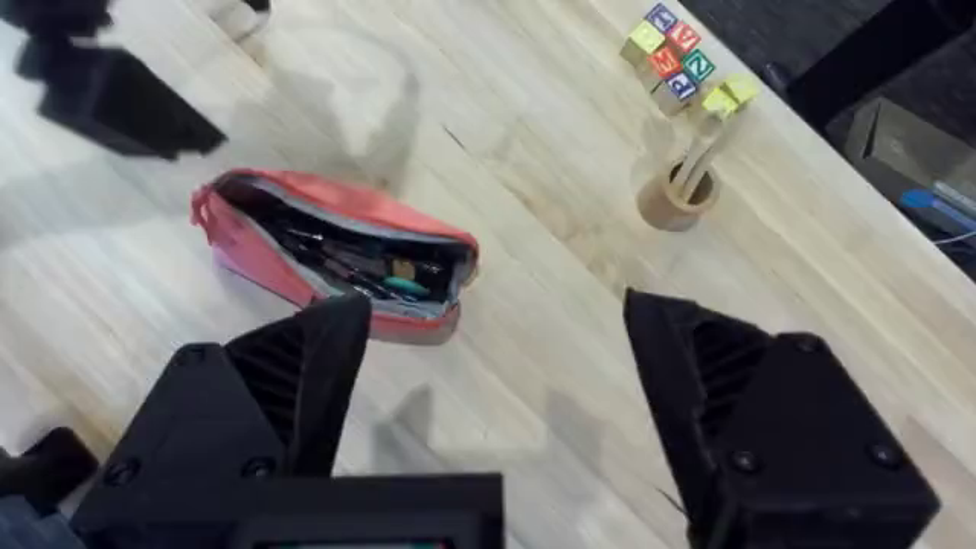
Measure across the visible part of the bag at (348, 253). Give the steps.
Actual size ≈ 22.1 cm
Endpoints: (195, 191), (458, 298)
Apparent size = √((458 - 195)² + (298 - 191)²) = 284 px
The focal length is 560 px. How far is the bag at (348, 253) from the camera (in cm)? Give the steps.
Distance = focal length × actual size / apparent size = 560 × 22.1 / 284 = 43.6 cm
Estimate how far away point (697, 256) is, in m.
0.570
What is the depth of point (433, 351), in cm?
50.4
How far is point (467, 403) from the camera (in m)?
0.498
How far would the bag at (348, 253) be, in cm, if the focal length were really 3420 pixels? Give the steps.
Distance = focal length × actual size / apparent size = 3420 × 22.1 / 284 = 266.1 cm
